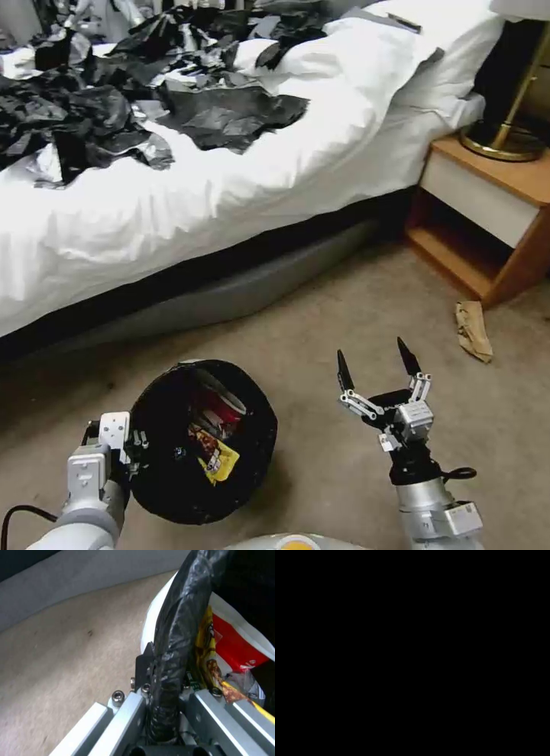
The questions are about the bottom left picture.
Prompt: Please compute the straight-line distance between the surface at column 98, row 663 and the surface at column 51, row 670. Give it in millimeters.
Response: 160

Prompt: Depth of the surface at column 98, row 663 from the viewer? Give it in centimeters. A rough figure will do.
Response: 44

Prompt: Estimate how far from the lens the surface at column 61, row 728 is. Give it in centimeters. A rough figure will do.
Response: 39

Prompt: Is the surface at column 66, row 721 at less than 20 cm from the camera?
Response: Nope

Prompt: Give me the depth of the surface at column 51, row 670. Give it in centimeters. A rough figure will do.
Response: 45

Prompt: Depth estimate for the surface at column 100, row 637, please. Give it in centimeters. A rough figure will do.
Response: 46

